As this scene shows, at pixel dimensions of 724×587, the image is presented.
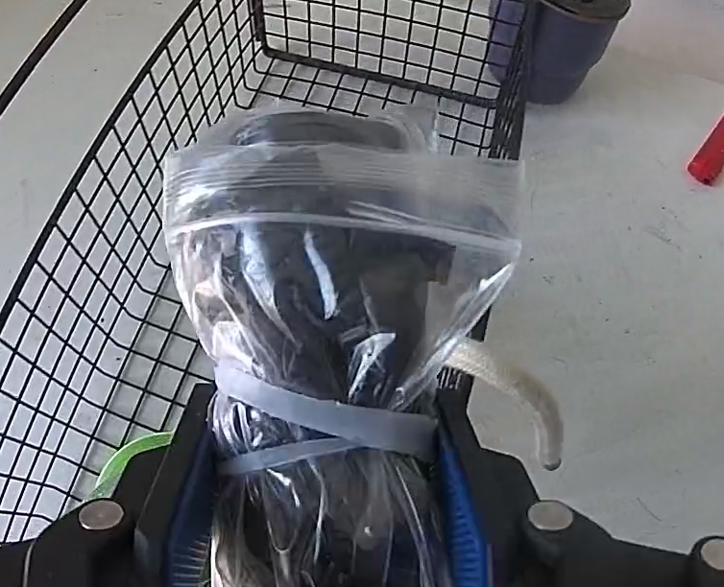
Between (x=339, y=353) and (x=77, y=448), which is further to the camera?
(x=77, y=448)

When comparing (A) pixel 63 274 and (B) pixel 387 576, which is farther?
(A) pixel 63 274

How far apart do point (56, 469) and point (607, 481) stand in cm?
25.0

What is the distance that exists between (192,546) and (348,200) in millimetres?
59

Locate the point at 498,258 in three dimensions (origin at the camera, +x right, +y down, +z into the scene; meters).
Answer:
(0.022, -0.006, 0.095)

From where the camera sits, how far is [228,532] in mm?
90

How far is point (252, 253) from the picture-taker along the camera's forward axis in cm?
9.5

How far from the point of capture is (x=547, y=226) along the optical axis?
0.30m

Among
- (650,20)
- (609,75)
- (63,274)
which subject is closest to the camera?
(63,274)

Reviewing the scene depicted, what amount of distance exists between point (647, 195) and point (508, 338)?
12.8cm

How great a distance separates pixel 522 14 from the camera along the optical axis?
0.26 meters

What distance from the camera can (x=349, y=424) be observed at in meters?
0.09

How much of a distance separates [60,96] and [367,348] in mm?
314

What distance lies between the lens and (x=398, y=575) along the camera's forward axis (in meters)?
0.08

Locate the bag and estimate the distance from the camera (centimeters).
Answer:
(334, 366), 9.1 centimeters

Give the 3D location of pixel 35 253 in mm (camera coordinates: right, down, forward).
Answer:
(-111, -12, 179)

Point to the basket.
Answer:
[89,252]

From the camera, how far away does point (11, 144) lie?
29.7 cm

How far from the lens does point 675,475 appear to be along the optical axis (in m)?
0.25
